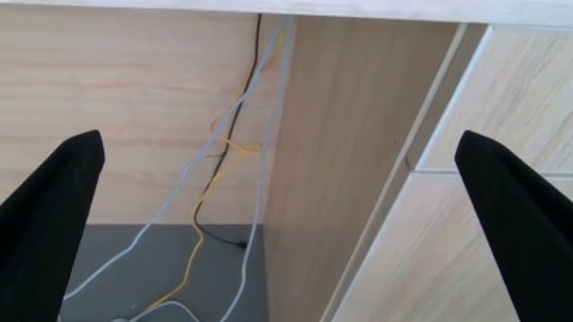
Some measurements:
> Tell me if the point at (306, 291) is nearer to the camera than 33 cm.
No
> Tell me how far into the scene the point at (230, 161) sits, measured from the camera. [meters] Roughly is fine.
I'd estimate 1.03 m.
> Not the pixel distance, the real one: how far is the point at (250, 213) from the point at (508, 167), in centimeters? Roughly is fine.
Around 108 cm.
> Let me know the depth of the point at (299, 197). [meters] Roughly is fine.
It's about 0.76 m away.
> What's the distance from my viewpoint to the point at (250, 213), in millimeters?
Around 1183 mm.
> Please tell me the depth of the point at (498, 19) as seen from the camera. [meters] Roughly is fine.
Its depth is about 0.28 m.
